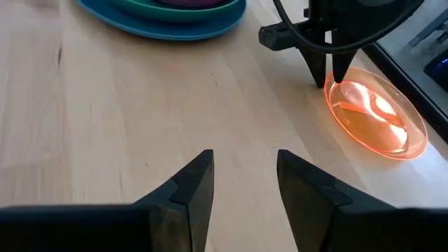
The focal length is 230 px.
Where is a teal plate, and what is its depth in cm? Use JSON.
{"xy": [156, 10], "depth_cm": 26.6}
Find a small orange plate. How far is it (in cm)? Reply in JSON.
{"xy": [375, 114], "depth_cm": 32.4}
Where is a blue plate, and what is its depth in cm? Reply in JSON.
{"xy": [147, 28], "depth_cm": 27.5}
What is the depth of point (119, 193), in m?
0.18
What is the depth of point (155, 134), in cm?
22.1
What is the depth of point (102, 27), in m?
0.28
